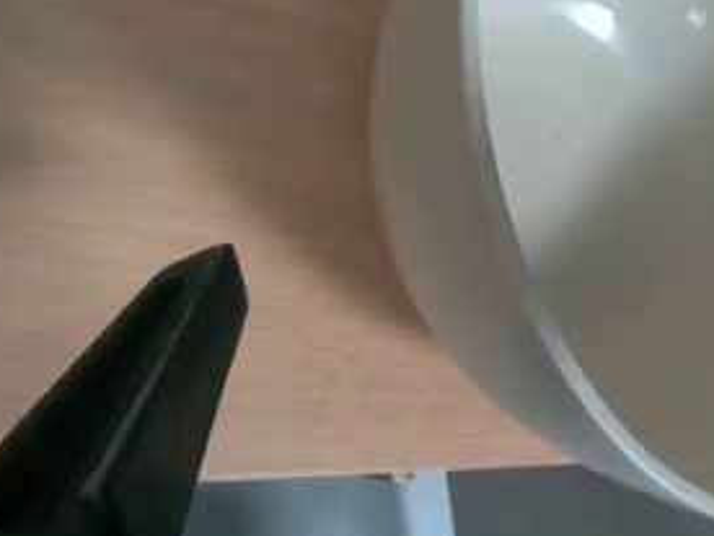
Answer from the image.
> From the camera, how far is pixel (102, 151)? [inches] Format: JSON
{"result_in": 6.2}
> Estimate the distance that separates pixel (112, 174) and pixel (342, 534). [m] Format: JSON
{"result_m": 0.939}
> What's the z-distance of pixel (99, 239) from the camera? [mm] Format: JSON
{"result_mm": 154}
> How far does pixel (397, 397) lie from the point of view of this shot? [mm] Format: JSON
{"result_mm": 181}
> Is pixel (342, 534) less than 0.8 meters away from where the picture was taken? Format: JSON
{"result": false}
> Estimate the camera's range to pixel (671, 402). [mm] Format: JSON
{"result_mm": 187}
